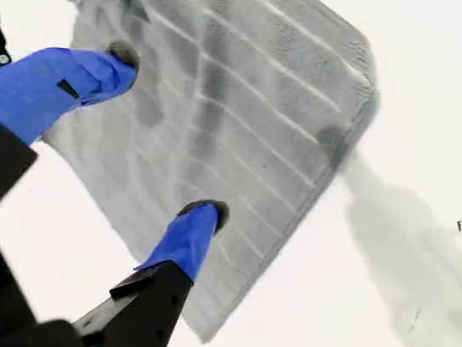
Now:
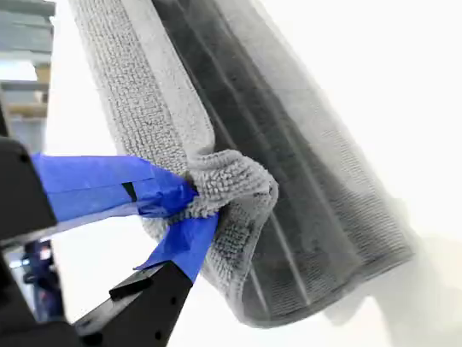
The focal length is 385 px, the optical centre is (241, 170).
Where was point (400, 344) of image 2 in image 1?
[373, 221]
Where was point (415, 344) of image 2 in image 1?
[384, 217]
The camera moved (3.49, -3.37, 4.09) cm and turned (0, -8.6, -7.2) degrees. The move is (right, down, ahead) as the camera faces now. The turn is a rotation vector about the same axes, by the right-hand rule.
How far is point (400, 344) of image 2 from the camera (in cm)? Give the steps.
Match in image 1: (373, 221)
Lens distortion: small
Without the rotation = (373, 221) rotated by (0, 8.6, 7.2) degrees = (433, 245)
Parallax in y = 245 − 344 = -99 px
Pixels from centre = 245 − 170 = 75 px
Depth = (focal length × move down − pixels from centre × move ahead) ÷ parallax = (385 × (-3.37) − 75 × 4.09) ÷ (-99) = (-1297.45 − 306.75) ÷ (-99) = -1604.2 ÷ (-99) = 16.2 cm
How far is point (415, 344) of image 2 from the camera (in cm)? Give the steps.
Match in image 1: (384, 217)
Lens distortion: small
Without the rotation = (384, 217) rotated by (0, 8.6, 7.2) degrees = (446, 243)
Parallax in y = 243 − 344 = -101 px
Pixels from centre = 243 − 170 = 73 px
Depth = (focal length × move down − pixels from centre × move ahead) ÷ parallax = (385 × (-3.37) − 73 × 4.09) ÷ (-101) = (-1297.45 − 298.57) ÷ (-101) = -1596.02 ÷ (-101) = 15.8 cm
